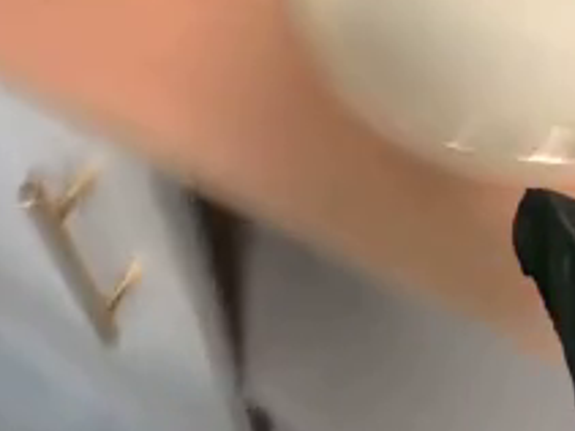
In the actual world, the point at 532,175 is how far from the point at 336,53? Just about 5.4 centimetres.
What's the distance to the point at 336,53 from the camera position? I'd say 22.5 centimetres.
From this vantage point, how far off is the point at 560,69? Around 22.6 centimetres.
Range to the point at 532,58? Approximately 22.8 centimetres.
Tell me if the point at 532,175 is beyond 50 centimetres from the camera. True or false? False.
